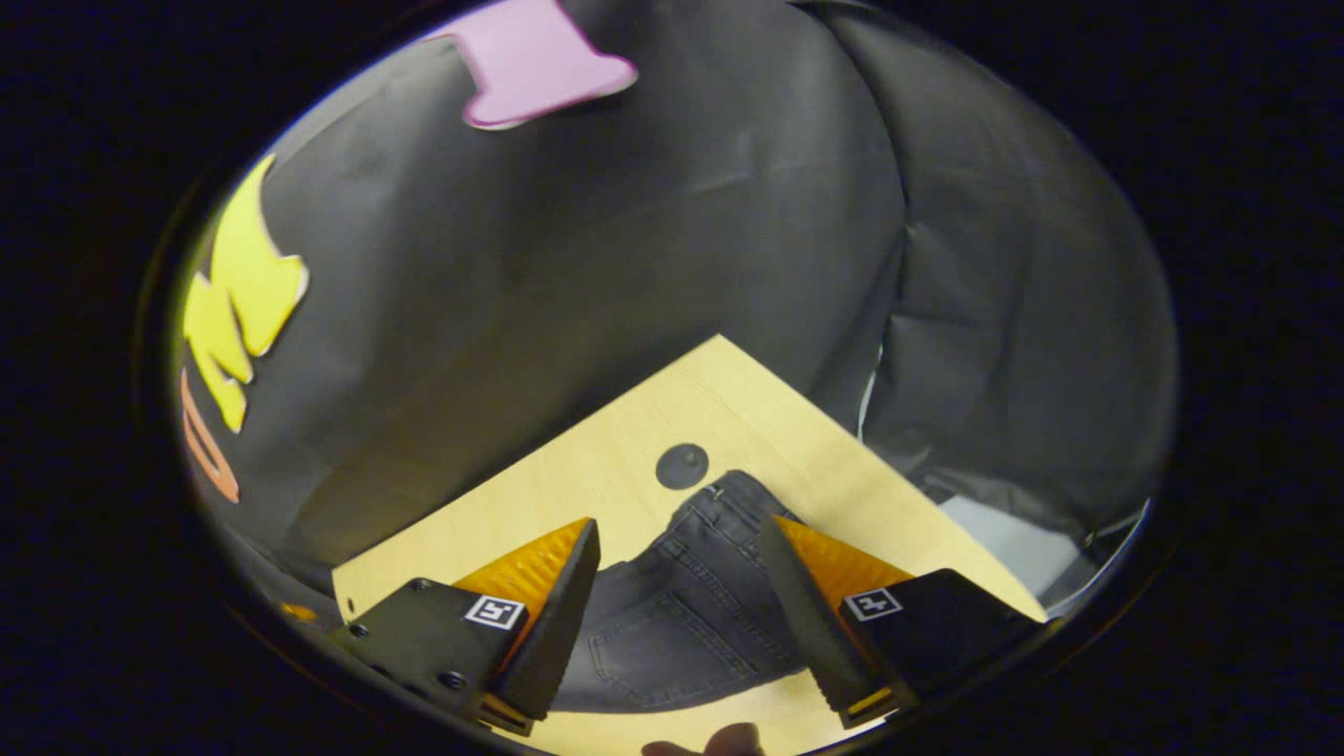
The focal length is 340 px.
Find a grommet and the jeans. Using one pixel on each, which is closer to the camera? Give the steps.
Grommet: pixel (681, 465), depth ≈ 32.8 cm
Jeans: pixel (683, 620), depth ≈ 20.7 cm
Depths: 20.7 < 32.8
Closer to the camera: jeans
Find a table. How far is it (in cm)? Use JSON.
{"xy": [588, 473], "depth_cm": 36.4}
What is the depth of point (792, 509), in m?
0.25
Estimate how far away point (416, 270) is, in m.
0.23
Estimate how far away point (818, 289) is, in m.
0.44
